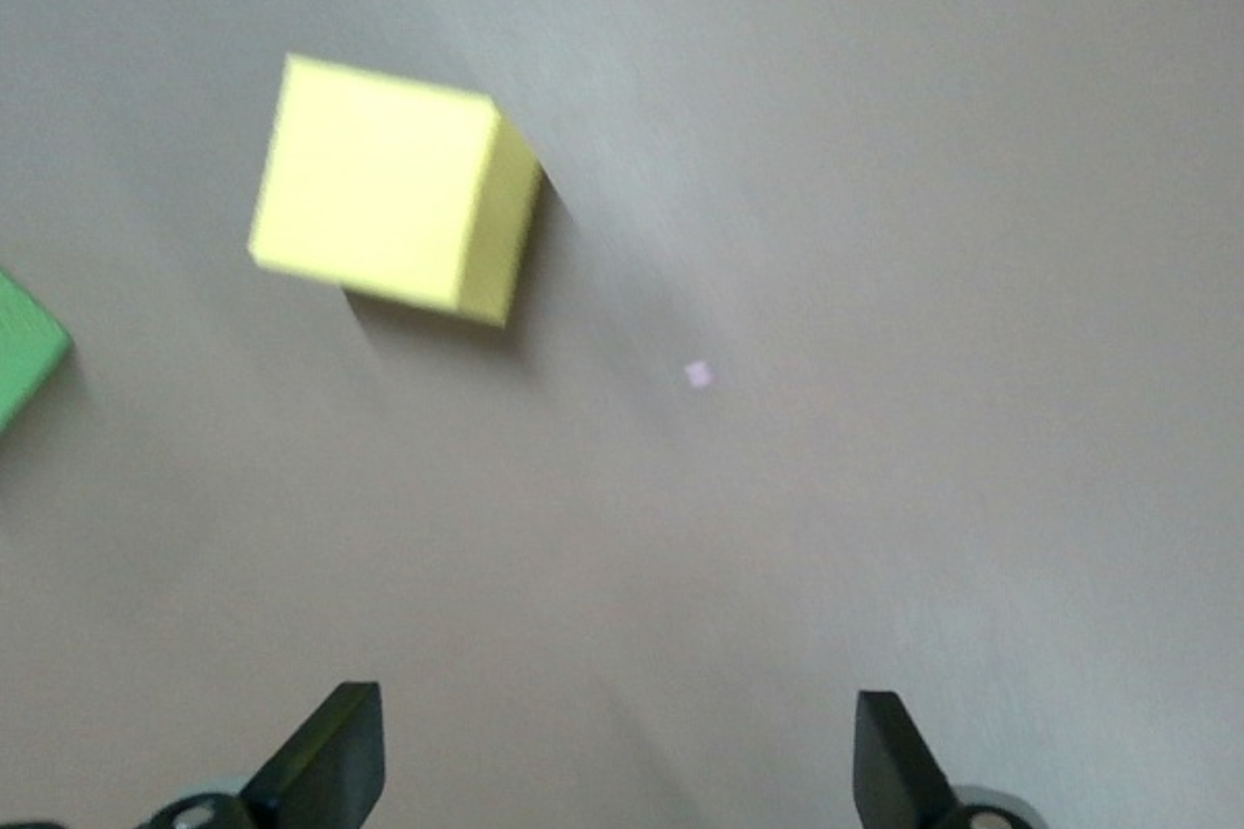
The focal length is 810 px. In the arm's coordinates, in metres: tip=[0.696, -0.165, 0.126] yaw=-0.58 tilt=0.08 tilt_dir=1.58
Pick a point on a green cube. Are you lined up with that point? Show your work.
Green cube: at (23, 348)
Spot straight below the gripper: (660, 590)
Error right in the picture ≈ -0.229 m
Error up in the picture ≈ 0.093 m
Picture right, in the arm's axes = (cos(yaw), sin(yaw)) = (cos(-0.58), sin(-0.58)) = (0.836, -0.548)
Picture up, in the arm's axes = (-sin(yaw), cos(yaw)) = (0.548, 0.836)
Move = error right × picture right + error up × picture up = -0.229 × (0.836, -0.548) + 0.093 × (0.548, 0.836) = (-0.140, 0.203) m
Goal = tip + move = (0.696, -0.165) + (-0.140, 0.203) = (0.556, 0.038) m
Length of the move = √((-0.140)² + 0.203²) = 0.247 m
Lined up (within 0.02 m)? 0.247 ≥ 0.02, so no
